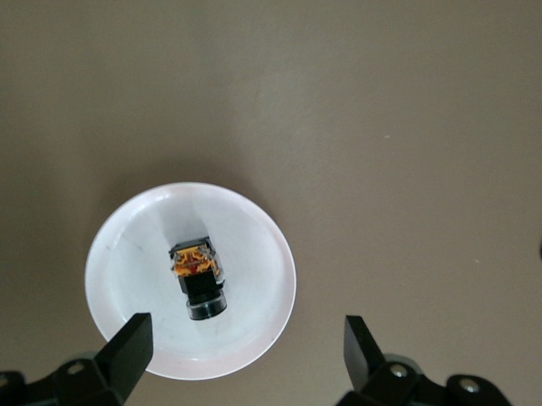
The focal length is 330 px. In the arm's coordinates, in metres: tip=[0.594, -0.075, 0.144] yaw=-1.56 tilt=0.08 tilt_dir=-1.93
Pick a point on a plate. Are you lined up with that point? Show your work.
Plate: pixel (251, 245)
Going straight down, the gripper lands at: (247, 247)
Offset right in the image ≈ 0.003 m
Offset up in the image ≈ 0.001 m
Image right, in the arm's axes = (cos(yaw), sin(yaw)) = (cos(-1.56), sin(-1.56)) = (0.011, -1.000)
Image up, in the arm's axes = (-sin(yaw), cos(yaw)) = (1.000, 0.011)
Move = offset right × image right + offset up × image up = 0.003 × (0.011, -1.000) + 0.001 × (1.000, 0.011) = (0.001, -0.003) m
Target = tip + move = (0.594, -0.075) + (0.001, -0.003) = (0.595, -0.078) m
Distance to move = √(0.001² + (-0.003)²) = 0.003 m
Lined up (within 0.02 m)? 0.003 < 0.02, so yes
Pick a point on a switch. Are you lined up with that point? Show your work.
Switch: pixel (197, 276)
Going straight down, the gripper lands at: (247, 247)
Offset right in the image ≈ -0.043 m
Offset up in the image ≈ -0.018 m
Image right, in the arm's axes = (cos(yaw), sin(yaw)) = (cos(-1.56), sin(-1.56)) = (0.011, -1.000)
Image up, in the arm's axes = (-sin(yaw), cos(yaw)) = (1.000, 0.011)
Move = offset right × image right + offset up × image up = -0.043 × (0.011, -1.000) + (-0.018) × (1.000, 0.011) = (-0.018, 0.043) m
Target = tip + move = (0.594, -0.075) + (-0.018, 0.043) = (0.576, -0.032) m
Distance to move = √((-0.018)² + 0.043²) = 0.047 m
Lined up (within 0.02 m)? 0.047 ≥ 0.02, so no
